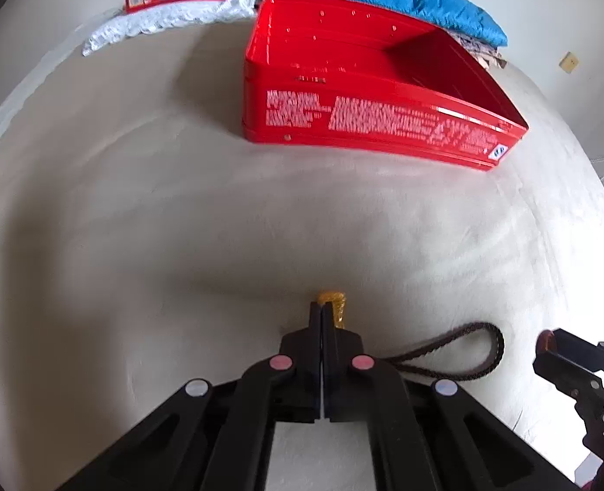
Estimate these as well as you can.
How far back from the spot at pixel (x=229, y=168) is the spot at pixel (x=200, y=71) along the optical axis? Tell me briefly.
It's 1.9 inches farther away.
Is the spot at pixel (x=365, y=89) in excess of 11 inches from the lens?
No
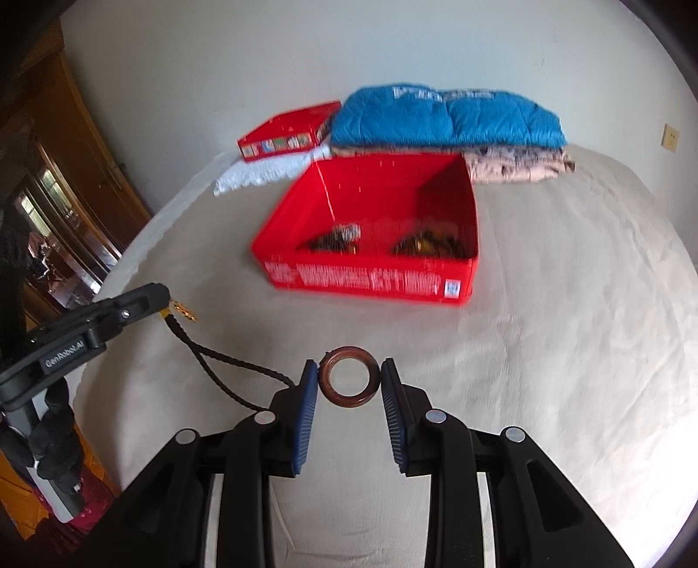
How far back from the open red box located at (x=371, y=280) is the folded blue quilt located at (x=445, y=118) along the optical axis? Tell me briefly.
It's 4.4 inches farther away.
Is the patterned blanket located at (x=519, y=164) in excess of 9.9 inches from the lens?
Yes
